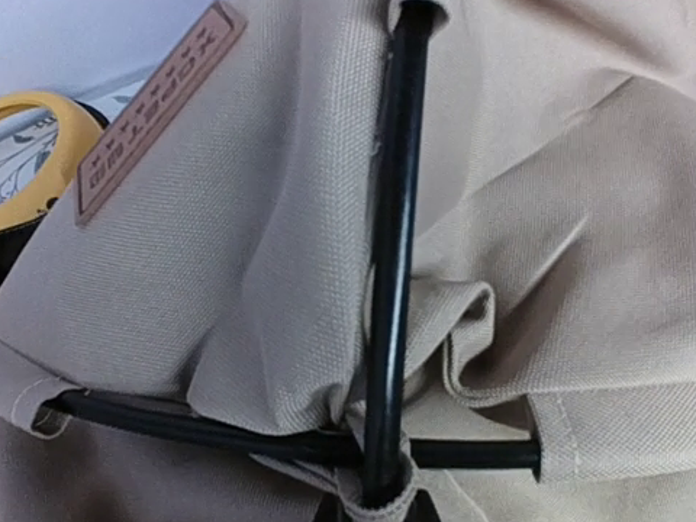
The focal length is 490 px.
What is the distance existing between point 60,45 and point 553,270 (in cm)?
46.1

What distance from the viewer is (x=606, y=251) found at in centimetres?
12.3

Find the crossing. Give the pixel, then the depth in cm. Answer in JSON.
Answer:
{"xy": [382, 450], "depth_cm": 7.7}

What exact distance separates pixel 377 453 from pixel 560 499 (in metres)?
0.095

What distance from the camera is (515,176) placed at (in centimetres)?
13.7

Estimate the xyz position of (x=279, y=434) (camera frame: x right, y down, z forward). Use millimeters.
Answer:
(-13, 32, 87)

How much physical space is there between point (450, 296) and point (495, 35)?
2.89 inches

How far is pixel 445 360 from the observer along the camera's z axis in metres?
0.115

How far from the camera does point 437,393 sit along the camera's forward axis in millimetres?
117

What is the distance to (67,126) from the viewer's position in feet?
1.124

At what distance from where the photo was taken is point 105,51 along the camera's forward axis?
0.415 m

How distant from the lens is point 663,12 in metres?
0.135

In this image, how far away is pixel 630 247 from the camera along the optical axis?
122 mm

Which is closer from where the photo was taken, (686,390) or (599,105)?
(686,390)

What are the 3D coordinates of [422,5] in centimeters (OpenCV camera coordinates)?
(1.3, -4.5, 7.8)

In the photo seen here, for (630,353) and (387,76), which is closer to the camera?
(387,76)

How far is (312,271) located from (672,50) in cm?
15.6

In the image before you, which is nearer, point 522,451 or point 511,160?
point 522,451
